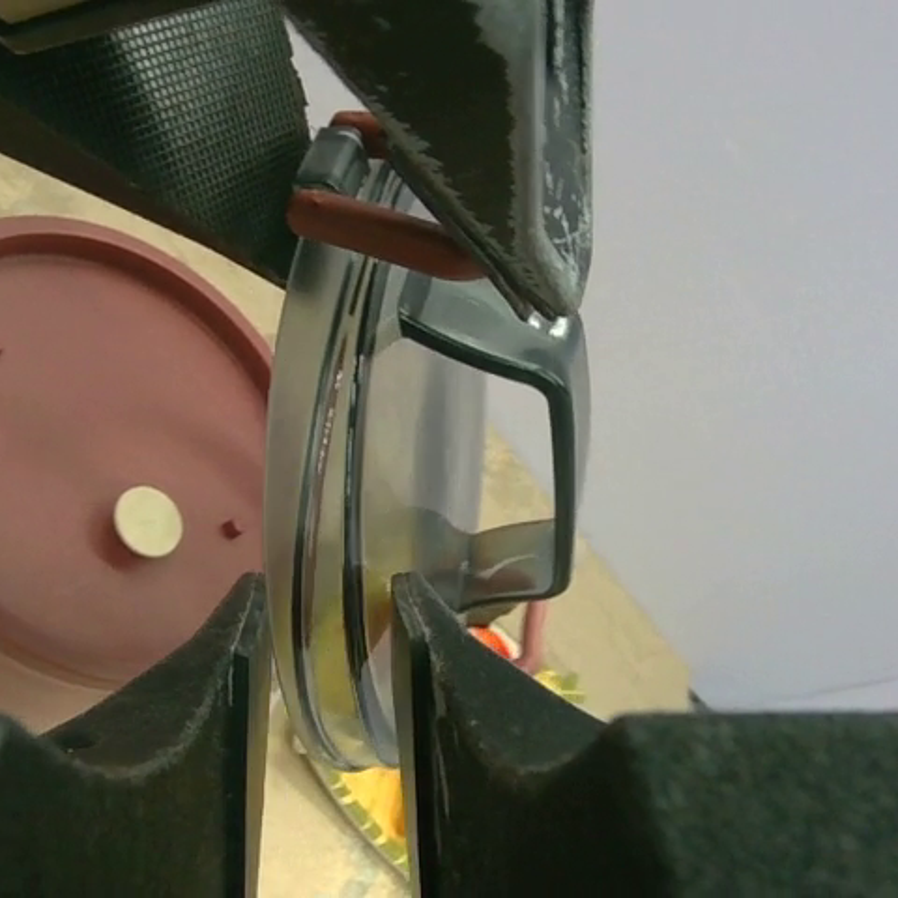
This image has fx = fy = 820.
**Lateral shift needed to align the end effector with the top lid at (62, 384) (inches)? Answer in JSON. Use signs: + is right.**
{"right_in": -3.1}

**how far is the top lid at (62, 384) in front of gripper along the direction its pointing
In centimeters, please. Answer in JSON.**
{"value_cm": 9.6}

